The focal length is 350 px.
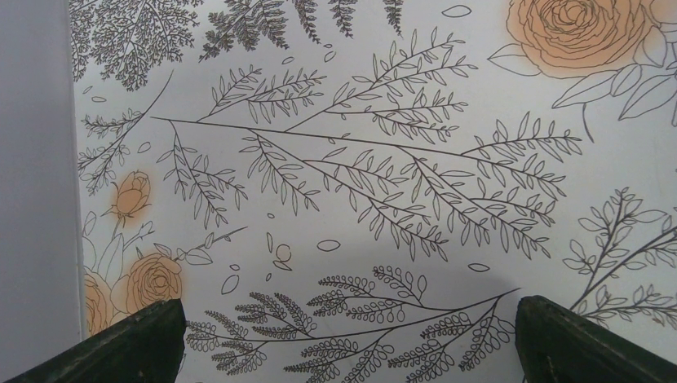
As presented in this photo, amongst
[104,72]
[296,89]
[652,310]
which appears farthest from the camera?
[104,72]

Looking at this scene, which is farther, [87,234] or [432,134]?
[87,234]

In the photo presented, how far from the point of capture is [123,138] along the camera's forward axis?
153 millimetres

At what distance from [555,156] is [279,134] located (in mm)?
91

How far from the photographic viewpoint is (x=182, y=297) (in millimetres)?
131

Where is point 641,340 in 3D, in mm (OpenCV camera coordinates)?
(78, 38, 89)

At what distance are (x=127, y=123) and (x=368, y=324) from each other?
5.16 inches

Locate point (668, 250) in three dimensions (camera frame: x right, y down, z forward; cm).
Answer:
(8.6, 1.5, 9.0)

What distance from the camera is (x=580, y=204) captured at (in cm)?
9.8

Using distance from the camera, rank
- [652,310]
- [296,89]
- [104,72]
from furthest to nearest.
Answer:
[104,72] > [296,89] > [652,310]

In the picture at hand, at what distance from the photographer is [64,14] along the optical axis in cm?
17.9

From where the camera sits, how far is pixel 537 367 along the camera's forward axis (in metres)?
0.083

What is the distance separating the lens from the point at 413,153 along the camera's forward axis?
11.4cm

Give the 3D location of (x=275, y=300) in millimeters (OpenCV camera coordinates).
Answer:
(-21, 37, 120)

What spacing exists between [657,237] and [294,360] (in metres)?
0.110

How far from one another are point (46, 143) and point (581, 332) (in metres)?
0.217

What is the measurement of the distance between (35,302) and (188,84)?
0.115 m

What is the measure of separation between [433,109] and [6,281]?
0.198 metres

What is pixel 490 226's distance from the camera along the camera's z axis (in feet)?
0.341

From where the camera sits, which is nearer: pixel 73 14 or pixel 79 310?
pixel 79 310

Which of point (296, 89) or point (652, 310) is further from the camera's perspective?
point (296, 89)

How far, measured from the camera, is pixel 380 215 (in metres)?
0.114

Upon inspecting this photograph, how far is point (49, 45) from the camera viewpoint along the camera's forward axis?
0.586ft
